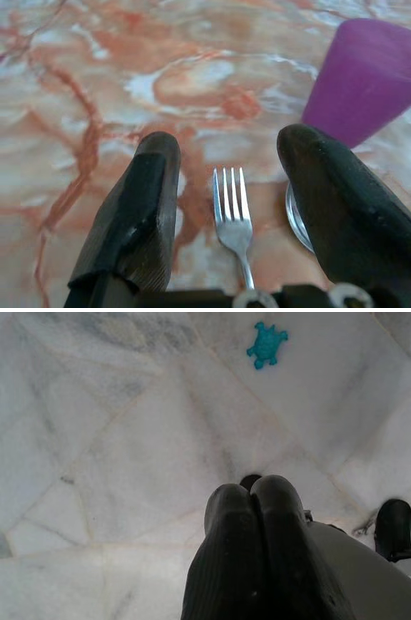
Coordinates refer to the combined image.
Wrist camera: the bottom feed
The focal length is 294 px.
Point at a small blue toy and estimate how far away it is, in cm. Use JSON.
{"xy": [265, 344], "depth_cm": 58.7}
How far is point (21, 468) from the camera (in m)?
0.65
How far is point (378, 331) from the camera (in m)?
0.59
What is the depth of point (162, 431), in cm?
62.2
